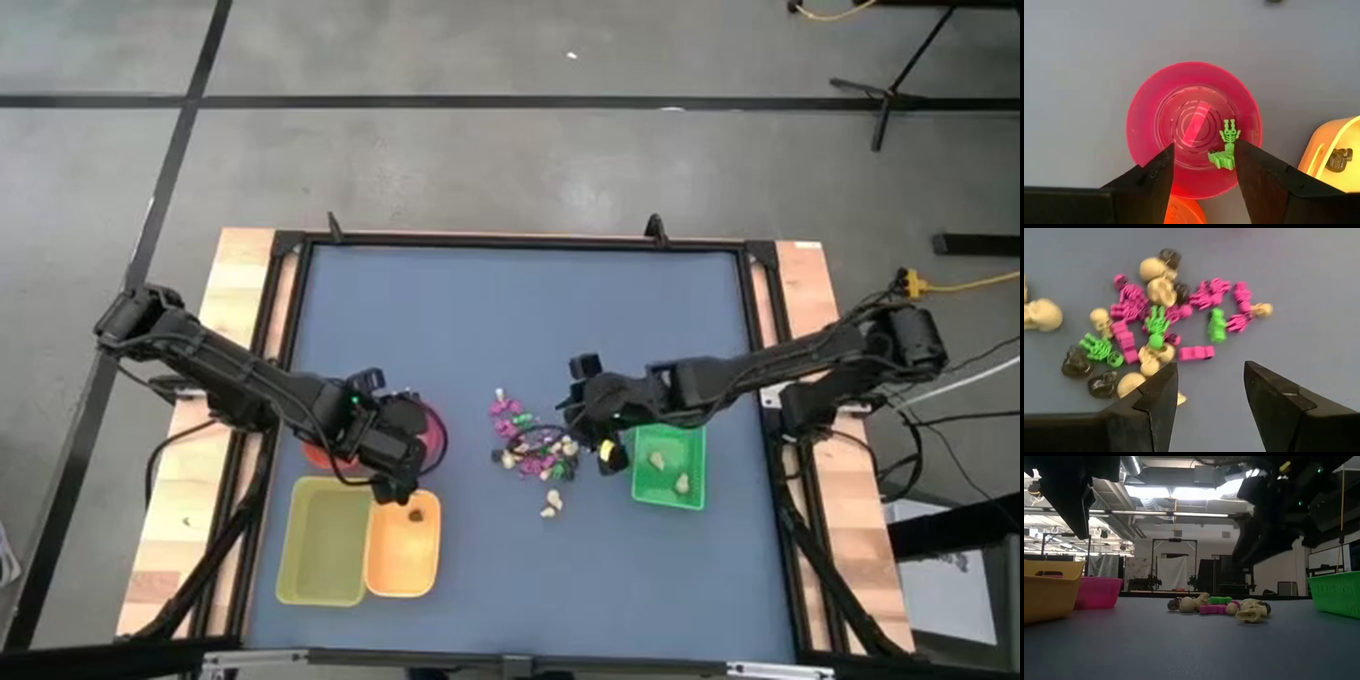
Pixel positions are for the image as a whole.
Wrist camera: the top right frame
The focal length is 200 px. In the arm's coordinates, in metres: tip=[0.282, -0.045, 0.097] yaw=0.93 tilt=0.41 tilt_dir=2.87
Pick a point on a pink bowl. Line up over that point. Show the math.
Pink bowl: at (1194, 127)
Spot straight below the gripper: (1206, 135)
Error right in the picture ~ -0.012 m
Error up in the picture ~ 0.008 m
Picture right, in the arm's axes = (cos(yaw), sin(yaw)) = (cos(0.93), sin(0.93)) = (0.598, 0.802)
Picture up, in the arm's axes = (-sin(yaw), cos(yaw)) = (-0.802, 0.598)
Move = error right * picture right + error up * picture up = -0.012 * (0.598, 0.802) + 0.008 * (-0.802, 0.598) = (-0.014, -0.005) m
Target = tip + move = (0.282, -0.045) + (-0.014, -0.005) = (0.268, -0.050) m
Length of the move = sqrt((-0.014)**2 + (-0.005)**2) = 0.015 m
Lined up before moving (within 0.02 m)? 0.015 < 0.02, so yes
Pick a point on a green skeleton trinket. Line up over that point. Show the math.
Green skeleton trinket: at (1227, 146)
Spot straight below the gripper: (1206, 135)
Error right in the picture ~ 0.021 m
Error up in the picture ~ -0.009 m
Picture right, in the arm's axes = (cos(yaw), sin(yaw)) = (cos(0.93), sin(0.93)) = (0.598, 0.802)
Picture up, in the arm's axes = (-sin(yaw), cos(yaw)) = (-0.802, 0.598)
Move = error right * picture right + error up * picture up = 0.021 * (0.598, 0.802) + (-0.009) * (-0.802, 0.598) = (0.020, 0.011) m
Target = tip + move = (0.282, -0.045) + (0.020, 0.011) = (0.302, -0.034) m
Length of the move = sqrt(0.020**2 + 0.011**2) = 0.023 m
Lined up before moving (within 0.02 m)? 0.023 >= 0.02, so no
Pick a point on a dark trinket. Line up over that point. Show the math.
Dark trinket: at (1339, 158)
Spot straight below the gripper: (1206, 135)
Error right in the picture ~ 0.120 m
Error up in the picture ~ -0.019 m
Picture right, in the arm's axes = (cos(yaw), sin(yaw)) = (cos(0.93), sin(0.93)) = (0.598, 0.802)
Picture up, in the arm's axes = (-sin(yaw), cos(yaw)) = (-0.802, 0.598)
Move = error right * picture right + error up * picture up = 0.120 * (0.598, 0.802) + (-0.019) * (-0.802, 0.598) = (0.087, 0.085) m
Target = tip + move = (0.282, -0.045) + (0.087, 0.085) = (0.369, 0.040) m
Length of the move = sqrt(0.087**2 + 0.085**2) = 0.122 m
Lined up before moving (within 0.02 m)? 0.122 >= 0.02, so no
